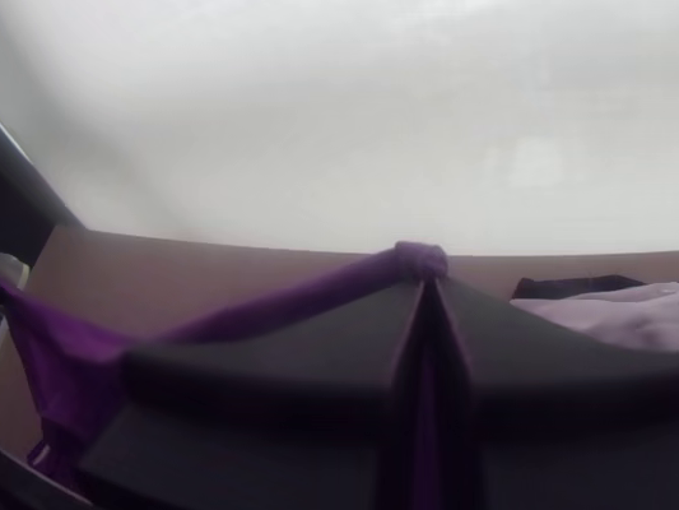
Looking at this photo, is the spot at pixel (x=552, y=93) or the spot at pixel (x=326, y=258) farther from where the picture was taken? the spot at pixel (x=326, y=258)
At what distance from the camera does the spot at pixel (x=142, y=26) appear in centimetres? 41.1 centimeters
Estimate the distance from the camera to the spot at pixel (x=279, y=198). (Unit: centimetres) 58.7 centimeters
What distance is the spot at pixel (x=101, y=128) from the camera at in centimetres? 61.6 centimeters
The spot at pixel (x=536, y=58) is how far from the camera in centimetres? 29.4 centimeters
